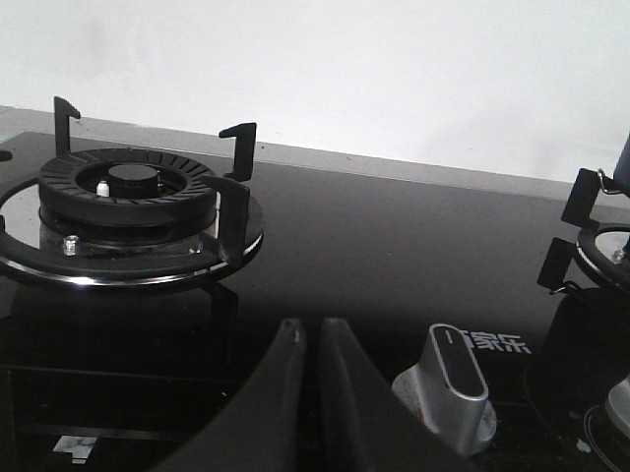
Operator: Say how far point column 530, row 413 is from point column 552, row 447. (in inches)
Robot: 0.7 inches
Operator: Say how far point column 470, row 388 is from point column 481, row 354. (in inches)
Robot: 3.5 inches
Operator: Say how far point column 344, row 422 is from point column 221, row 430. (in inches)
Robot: 0.7 inches
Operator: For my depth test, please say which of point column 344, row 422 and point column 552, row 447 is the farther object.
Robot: point column 552, row 447
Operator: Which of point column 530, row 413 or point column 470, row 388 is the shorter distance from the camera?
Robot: point column 470, row 388
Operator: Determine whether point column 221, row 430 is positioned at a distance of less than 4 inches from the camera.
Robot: yep
